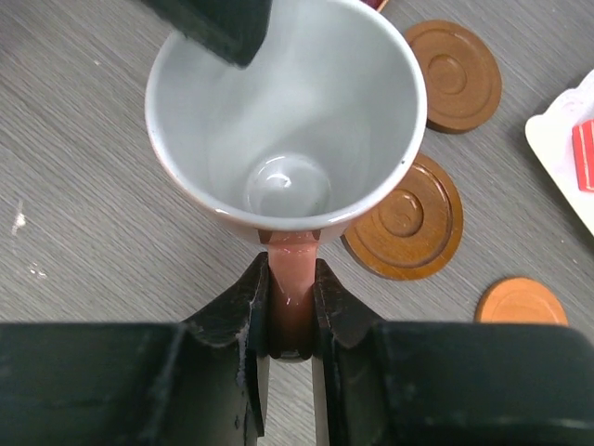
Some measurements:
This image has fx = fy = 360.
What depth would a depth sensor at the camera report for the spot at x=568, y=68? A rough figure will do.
It's roughly 0.38 meters from the lens.
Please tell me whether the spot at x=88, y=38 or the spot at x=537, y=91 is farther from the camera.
The spot at x=537, y=91 is the farther one.
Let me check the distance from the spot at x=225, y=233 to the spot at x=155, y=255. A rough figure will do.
Roughly 0.05 meters in a straight line.
